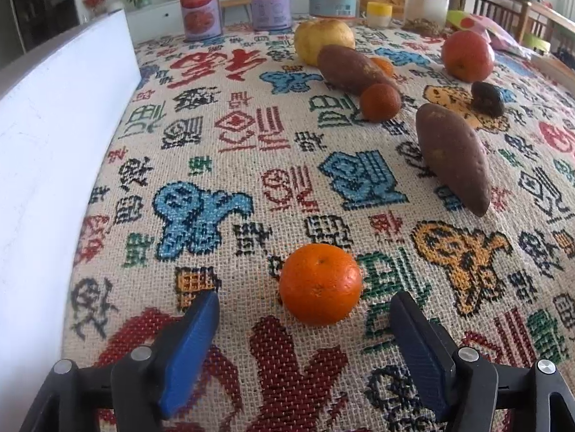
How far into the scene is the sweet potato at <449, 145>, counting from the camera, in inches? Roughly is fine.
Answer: 6 inches.
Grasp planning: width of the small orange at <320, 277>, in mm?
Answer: Around 31 millimeters across.
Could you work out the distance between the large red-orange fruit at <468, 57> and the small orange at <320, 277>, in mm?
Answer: About 307 millimeters, straight-line.
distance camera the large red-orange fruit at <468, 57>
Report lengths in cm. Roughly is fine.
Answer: 25 centimeters from the camera.
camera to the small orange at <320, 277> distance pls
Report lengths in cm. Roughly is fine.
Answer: Close to 10 centimeters.
